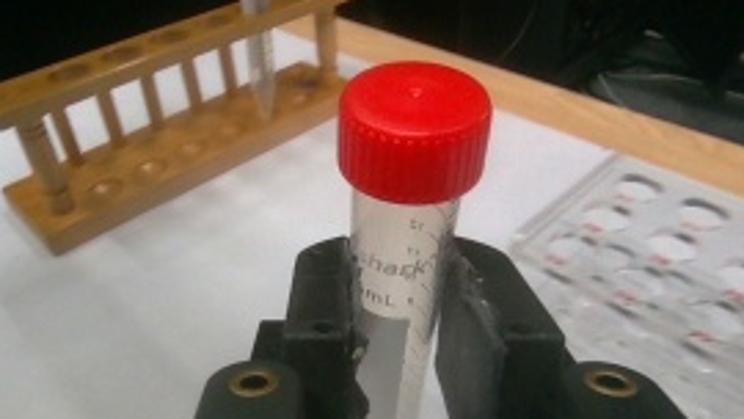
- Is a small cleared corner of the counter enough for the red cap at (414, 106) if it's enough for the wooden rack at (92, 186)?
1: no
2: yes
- 2
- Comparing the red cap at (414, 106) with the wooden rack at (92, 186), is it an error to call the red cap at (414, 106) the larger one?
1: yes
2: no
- 1
